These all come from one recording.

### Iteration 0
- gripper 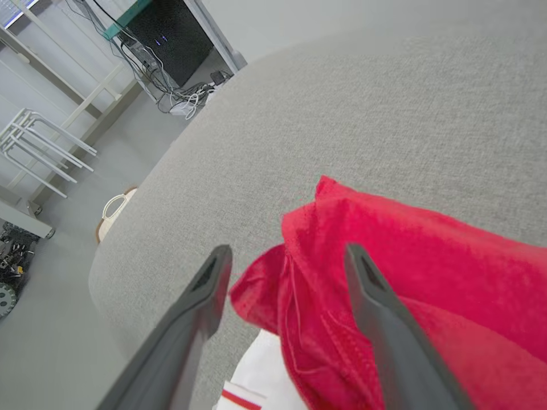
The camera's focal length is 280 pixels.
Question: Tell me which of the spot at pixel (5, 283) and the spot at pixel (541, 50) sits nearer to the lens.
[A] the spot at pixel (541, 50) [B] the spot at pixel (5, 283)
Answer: [A]

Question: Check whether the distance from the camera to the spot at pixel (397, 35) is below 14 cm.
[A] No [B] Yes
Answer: [A]

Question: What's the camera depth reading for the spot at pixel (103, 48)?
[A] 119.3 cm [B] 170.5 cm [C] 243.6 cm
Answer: [C]

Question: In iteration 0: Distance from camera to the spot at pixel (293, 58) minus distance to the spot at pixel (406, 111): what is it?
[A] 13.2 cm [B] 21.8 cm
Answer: [B]

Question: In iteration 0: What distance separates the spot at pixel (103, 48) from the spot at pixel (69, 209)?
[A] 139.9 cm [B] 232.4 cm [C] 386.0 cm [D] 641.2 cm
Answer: [A]


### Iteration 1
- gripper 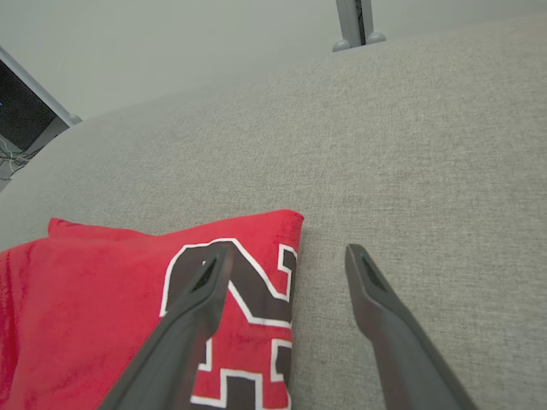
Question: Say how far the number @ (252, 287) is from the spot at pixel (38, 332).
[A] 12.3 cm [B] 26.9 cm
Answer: [A]

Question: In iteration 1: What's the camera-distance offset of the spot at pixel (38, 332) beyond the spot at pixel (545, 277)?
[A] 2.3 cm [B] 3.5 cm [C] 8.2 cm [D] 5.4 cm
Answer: [B]

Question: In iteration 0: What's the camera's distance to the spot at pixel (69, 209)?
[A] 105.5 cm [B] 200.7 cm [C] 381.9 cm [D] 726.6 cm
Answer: [B]

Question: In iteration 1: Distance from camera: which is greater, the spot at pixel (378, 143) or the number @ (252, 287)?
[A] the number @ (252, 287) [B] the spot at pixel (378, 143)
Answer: [B]

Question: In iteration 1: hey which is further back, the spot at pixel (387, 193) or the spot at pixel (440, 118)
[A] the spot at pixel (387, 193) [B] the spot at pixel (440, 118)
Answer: [B]

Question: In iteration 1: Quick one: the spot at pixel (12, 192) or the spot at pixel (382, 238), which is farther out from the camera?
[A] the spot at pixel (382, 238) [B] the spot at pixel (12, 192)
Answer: [B]

